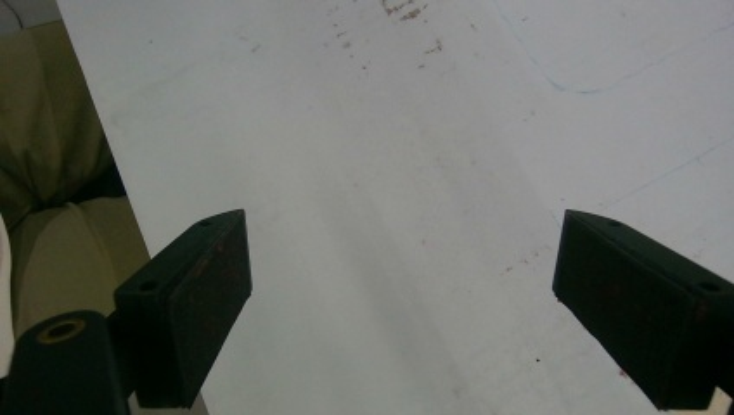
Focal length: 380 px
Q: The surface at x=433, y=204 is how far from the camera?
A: about 25.0 cm
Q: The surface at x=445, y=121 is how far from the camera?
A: about 26.4 cm
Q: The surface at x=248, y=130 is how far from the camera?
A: about 26.4 cm
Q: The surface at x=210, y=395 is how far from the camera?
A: about 22.6 cm
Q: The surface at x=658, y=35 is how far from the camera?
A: about 27.7 cm
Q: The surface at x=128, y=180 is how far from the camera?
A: about 25.8 cm
